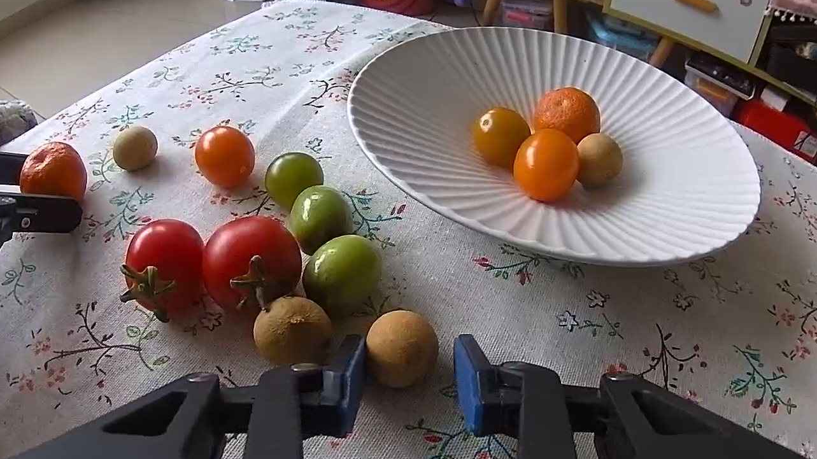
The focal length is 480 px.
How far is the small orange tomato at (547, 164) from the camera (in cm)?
21.8
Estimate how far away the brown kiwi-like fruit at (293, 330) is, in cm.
16.0
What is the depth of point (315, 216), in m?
0.188
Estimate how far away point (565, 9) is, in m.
1.037
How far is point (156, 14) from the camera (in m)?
1.378
